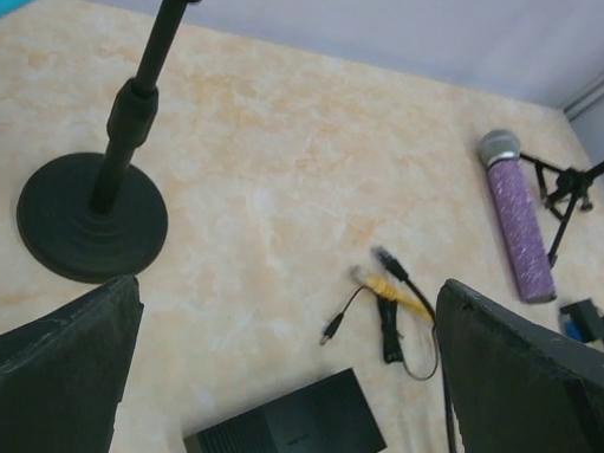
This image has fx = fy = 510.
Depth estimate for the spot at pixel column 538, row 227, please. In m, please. 0.626 m
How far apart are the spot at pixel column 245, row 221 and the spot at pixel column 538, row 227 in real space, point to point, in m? 0.375 m
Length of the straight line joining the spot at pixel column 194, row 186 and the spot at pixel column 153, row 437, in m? 0.211 m
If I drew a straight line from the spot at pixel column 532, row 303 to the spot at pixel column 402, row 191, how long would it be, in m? 0.202 m
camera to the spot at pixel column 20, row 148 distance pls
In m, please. 0.387 m
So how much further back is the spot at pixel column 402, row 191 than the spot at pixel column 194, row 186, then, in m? 0.138 m
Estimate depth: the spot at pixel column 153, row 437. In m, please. 0.338 m
